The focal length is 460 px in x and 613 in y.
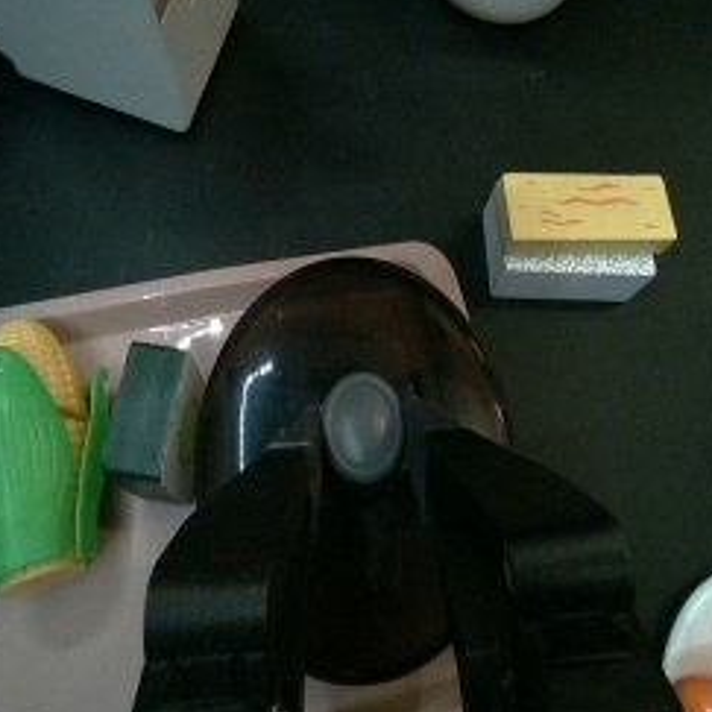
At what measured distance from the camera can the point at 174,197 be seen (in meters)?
0.24

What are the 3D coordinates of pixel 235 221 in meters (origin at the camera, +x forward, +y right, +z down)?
(0.238, -0.062, -0.052)

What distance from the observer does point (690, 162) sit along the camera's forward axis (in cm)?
26.3

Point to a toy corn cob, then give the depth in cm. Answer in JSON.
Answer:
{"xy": [30, 449], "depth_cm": 16.1}

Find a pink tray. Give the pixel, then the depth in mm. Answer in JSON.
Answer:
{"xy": [86, 610], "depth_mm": 183}

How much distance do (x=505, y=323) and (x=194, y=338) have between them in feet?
0.50

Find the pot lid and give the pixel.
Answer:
[303, 344]

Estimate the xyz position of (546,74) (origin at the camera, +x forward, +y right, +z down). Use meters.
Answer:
(0.273, 0.114, -0.127)

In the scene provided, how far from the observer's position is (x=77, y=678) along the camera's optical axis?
177 mm

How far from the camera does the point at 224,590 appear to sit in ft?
0.23

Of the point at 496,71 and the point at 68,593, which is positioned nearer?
the point at 68,593

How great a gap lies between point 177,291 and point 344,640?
0.14m

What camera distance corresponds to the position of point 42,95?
0.824 feet

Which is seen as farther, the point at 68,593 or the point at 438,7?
the point at 438,7

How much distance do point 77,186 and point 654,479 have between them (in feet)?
1.01

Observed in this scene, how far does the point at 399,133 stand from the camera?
0.26 m

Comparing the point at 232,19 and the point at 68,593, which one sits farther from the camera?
the point at 232,19

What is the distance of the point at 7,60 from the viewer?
0.840 feet

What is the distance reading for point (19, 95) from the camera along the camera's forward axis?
0.25 m

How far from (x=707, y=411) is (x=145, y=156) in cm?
30.5
